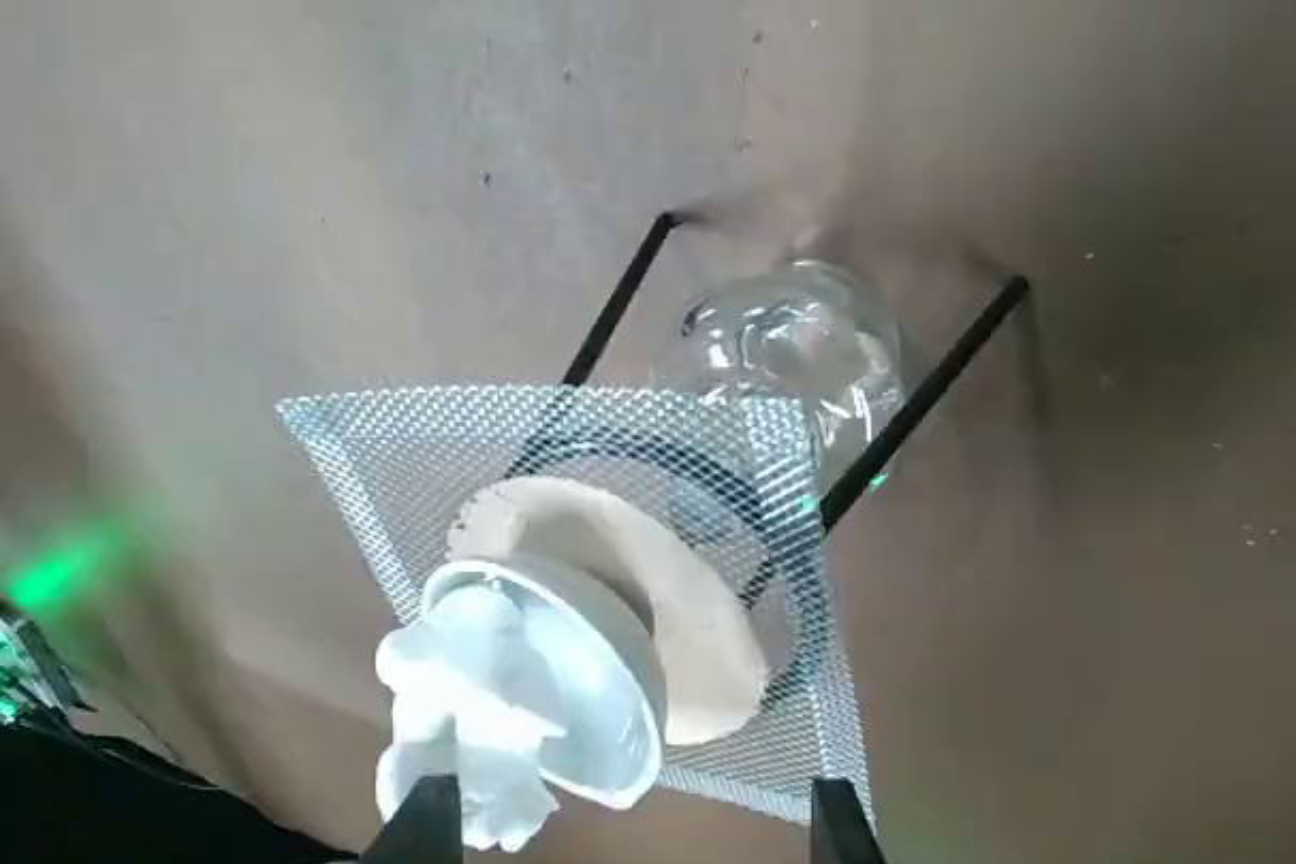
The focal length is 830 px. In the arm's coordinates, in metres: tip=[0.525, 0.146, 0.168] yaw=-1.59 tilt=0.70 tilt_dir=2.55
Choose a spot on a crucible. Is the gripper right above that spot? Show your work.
Crucible: at (607, 679)
Going straight down, the gripper lands at: (668, 754)
Gap right in the image: about -0.013 m
Gap up in the image: about 0.015 m
Image right, in the arm's axes = (cos(yaw), sin(yaw)) = (cos(-1.59), sin(-1.59)) = (-0.019, -1.000)
Image up, in the arm's axes = (-sin(yaw), cos(yaw)) = (1.000, -0.019)
Move = gap right * image right + gap up * image up = -0.013 * (-0.019, -1.000) + 0.015 * (1.000, -0.019) = (0.015, 0.013) m
Target = tip + move = (0.525, 0.146) + (0.015, 0.013) = (0.540, 0.159) m
Length of the move = sqrt(0.015^2 + 0.013^2) = 0.01985 m
Lined up (within 0.02 m)? 0.01985 < 0.02, so yes
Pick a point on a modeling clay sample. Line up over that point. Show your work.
Modeling clay sample: at (475, 728)
Going straight down, the gripper lands at: (668, 754)
Gap right in the image: about -0.031 m
Gap up in the image: about 0.012 m
Image right, in the arm's axes = (cos(yaw), sin(yaw)) = (cos(-1.59), sin(-1.59)) = (-0.019, -1.000)
Image up, in the arm's axes = (-sin(yaw), cos(yaw)) = (1.000, -0.019)
Move = gap right * image right + gap up * image up = -0.031 * (-0.019, -1.000) + 0.012 * (1.000, -0.019) = (0.013, 0.031) m
Target = tip + move = (0.525, 0.146) + (0.013, 0.031) = (0.538, 0.177) m
Length of the move = sqrt(0.013^2 + 0.031^2) = 0.034 m
Lined up to begin with (within 0.02 m)? 0.034 >= 0.02, so no
